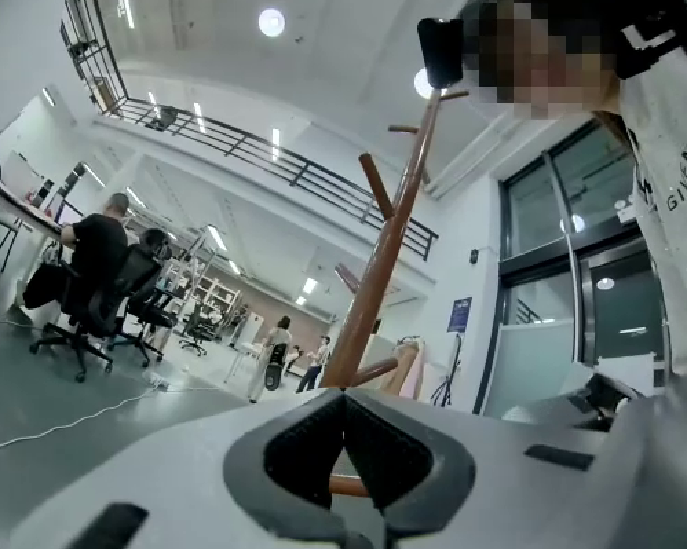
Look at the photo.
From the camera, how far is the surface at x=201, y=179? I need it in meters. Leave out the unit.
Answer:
2.72
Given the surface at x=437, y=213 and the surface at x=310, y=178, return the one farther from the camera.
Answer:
surface at x=437, y=213
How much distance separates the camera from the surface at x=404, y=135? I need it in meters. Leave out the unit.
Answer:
3.72
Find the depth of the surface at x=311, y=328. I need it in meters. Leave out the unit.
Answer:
6.23
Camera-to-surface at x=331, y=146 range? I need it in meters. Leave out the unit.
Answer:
3.95
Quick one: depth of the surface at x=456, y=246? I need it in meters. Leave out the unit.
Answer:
3.14
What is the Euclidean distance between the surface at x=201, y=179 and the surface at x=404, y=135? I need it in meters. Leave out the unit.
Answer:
3.78
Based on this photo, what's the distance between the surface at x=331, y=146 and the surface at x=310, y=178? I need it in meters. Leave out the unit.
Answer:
1.08
